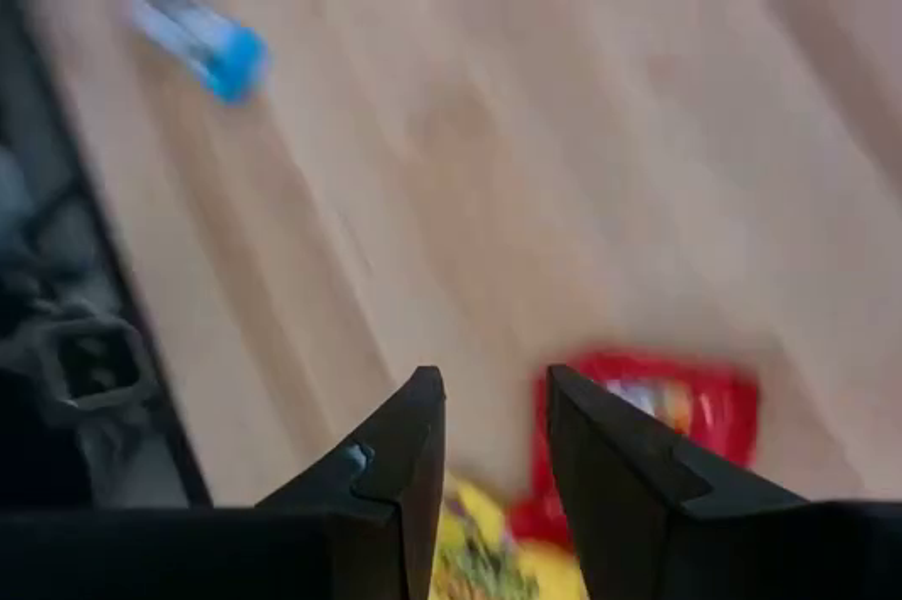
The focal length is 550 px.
[request] If the blue-and-silver bar near (206, 41) were moved halfway toward the red candy packet near (680, 407), would it then be left of the red candy packet near (680, 407) in the camera's view? Answer in JSON.
[reply] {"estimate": "yes"}
[request] Is nudging the red candy packet near (680, 407) to the right in the camera frame the way to close the gap between it and the gripper? Answer in JSON.
[reply] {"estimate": "no"}
[request] If the arm on the image's left takes whichever of the two is further left, which does it take, the blue-and-silver bar near (206, 41) or the yellow packet near (484, 560)? Answer in JSON.
[reply] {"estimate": "the blue-and-silver bar"}
[request] Suppose the blue-and-silver bar near (206, 41) and the red candy packet near (680, 407) were aligned directly in front of the lens, one behind the other. Which would be hidden, the blue-and-silver bar near (206, 41) or the red candy packet near (680, 407)? Answer in JSON.
[reply] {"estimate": "the blue-and-silver bar"}
